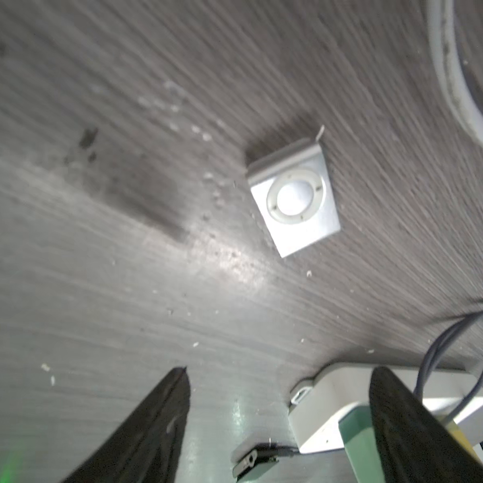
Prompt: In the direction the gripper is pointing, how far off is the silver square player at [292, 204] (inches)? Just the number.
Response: 1.3

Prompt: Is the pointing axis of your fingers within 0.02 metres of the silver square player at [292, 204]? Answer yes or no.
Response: no

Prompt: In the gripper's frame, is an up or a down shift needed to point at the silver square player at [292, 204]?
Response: up

